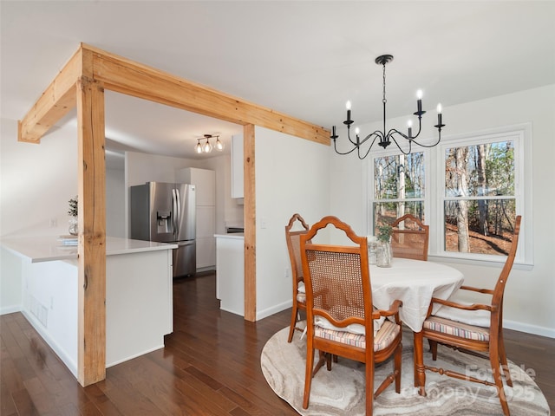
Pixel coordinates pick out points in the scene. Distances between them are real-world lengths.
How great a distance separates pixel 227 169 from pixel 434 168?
12.8 ft

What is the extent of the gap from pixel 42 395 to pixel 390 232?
9.09ft

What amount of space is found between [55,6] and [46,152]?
2.98 metres

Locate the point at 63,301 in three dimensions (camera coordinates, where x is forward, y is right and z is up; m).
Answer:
(2.55, -1.79, -0.78)

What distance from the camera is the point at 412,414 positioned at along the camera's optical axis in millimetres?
1816

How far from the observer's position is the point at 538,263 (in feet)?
9.84

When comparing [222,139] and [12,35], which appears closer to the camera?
[12,35]

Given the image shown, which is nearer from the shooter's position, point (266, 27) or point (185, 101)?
point (266, 27)

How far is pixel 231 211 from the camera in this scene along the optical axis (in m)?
6.30

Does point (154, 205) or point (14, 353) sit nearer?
point (14, 353)

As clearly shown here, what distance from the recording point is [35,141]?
3943 mm

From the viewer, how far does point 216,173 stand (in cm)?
645

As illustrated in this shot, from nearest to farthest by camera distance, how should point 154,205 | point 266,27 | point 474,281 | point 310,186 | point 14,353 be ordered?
point 266,27 → point 14,353 → point 474,281 → point 310,186 → point 154,205

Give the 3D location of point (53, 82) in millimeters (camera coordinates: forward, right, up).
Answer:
(2719, -2000, 1118)

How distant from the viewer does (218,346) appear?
277cm

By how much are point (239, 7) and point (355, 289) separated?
1.74 meters

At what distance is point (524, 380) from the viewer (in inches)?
84.9

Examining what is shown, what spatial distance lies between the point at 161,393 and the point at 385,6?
9.22ft

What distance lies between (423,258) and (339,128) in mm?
2287

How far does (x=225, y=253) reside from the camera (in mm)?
3885

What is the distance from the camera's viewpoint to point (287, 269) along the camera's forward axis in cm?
390

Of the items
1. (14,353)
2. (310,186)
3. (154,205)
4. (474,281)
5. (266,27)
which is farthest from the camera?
(154,205)

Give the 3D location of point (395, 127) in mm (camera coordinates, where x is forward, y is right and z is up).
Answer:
(3971, 1543, 1045)
